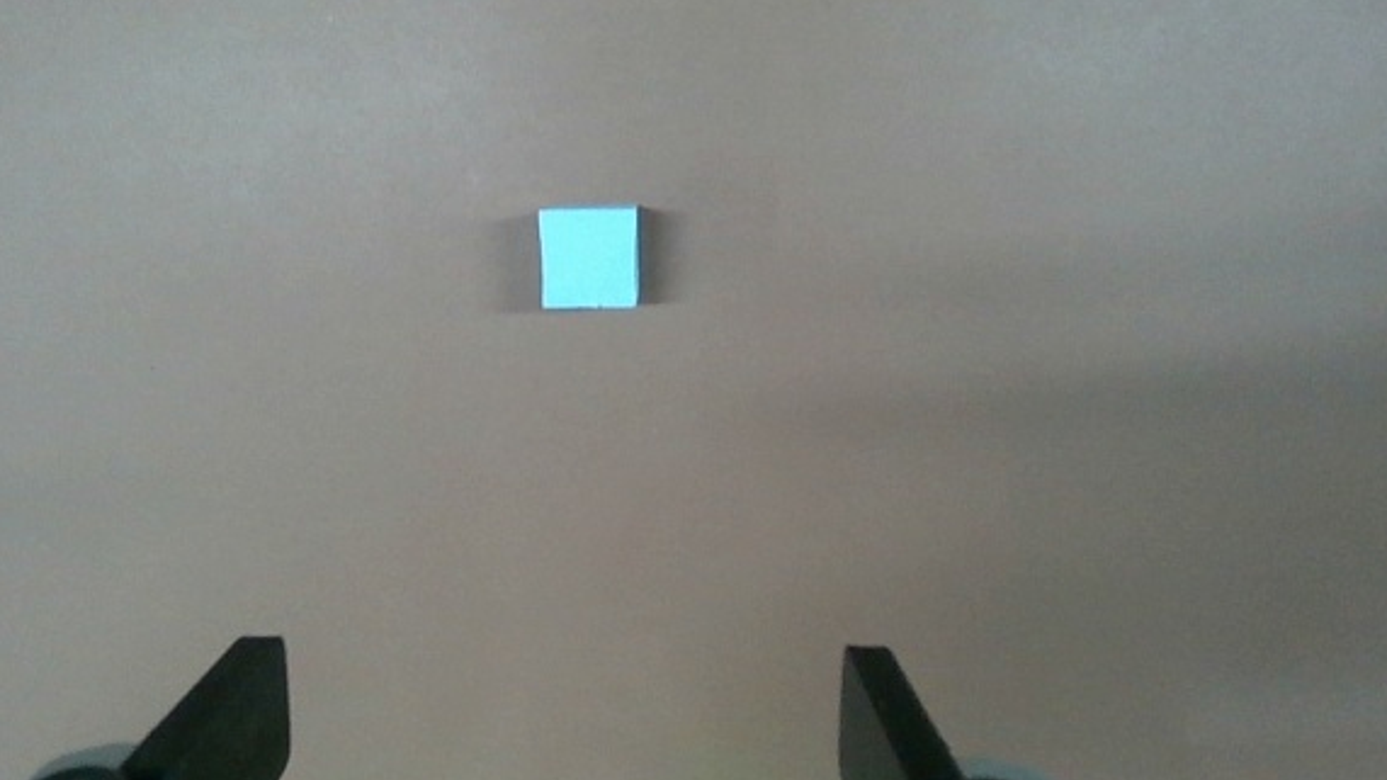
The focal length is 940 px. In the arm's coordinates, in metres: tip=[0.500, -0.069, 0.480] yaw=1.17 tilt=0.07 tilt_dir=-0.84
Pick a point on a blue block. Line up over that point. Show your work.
Blue block: pixel (586, 256)
Where the gripper would land: (631, 327)
Gap right in the picture ≈ -0.025 m
Gap up in the picture ≈ 0.052 m
Picture right, in the arm's axes = (cos(yaw), sin(yaw)) = (cos(1.17), sin(1.17)) = (0.390, 0.921)
Picture up, in the arm's axes = (-sin(yaw), cos(yaw)) = (-0.921, 0.390)
Move = gap right · picture right + gap up · picture up = -0.025 · (0.390, 0.921) + 0.052 · (-0.921, 0.390) = (-0.058, -0.003) m
Target = tip + move = (0.500, -0.069) + (-0.058, -0.003) = (0.442, -0.072) m
Length of the move = √((-0.058)² + (-0.003)²) = 0.058 m
Already lined up (within 0.02 m)? 0.058 ≥ 0.02, so no
